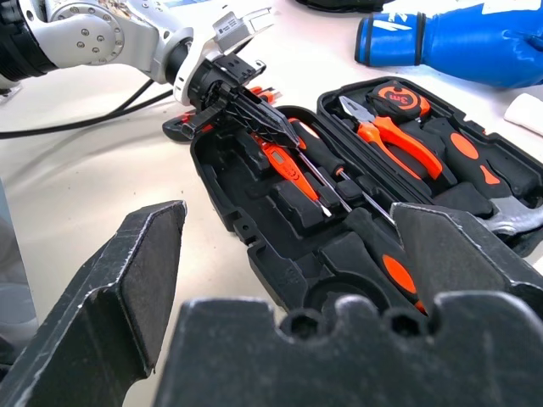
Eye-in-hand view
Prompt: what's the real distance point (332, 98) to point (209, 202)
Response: 186 millimeters.

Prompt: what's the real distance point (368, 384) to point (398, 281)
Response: 206 millimeters.

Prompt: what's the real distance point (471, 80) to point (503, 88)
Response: 44 millimeters.

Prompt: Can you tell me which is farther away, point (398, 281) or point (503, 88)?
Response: Point (503, 88).

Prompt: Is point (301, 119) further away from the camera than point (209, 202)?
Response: Yes.

